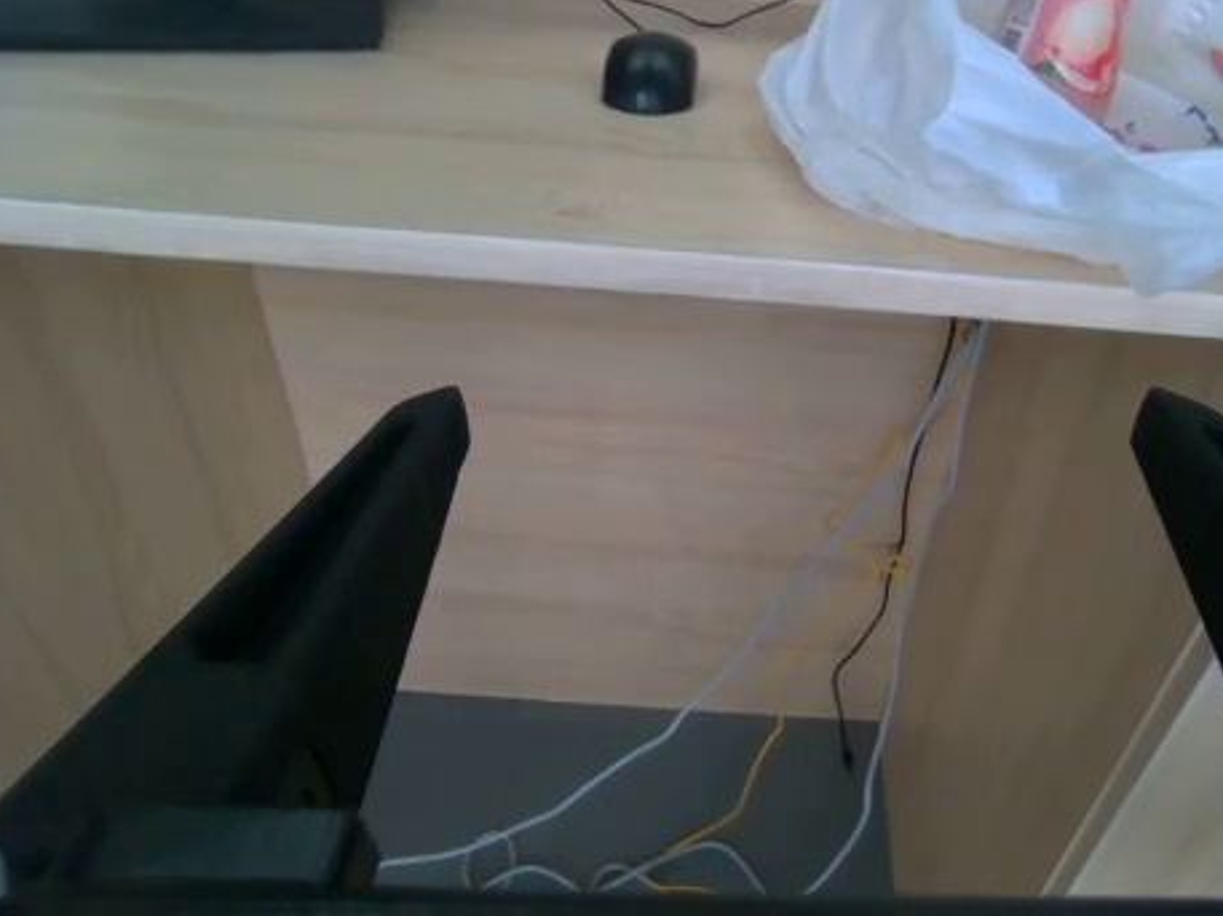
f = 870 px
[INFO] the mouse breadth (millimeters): 49
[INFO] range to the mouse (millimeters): 461
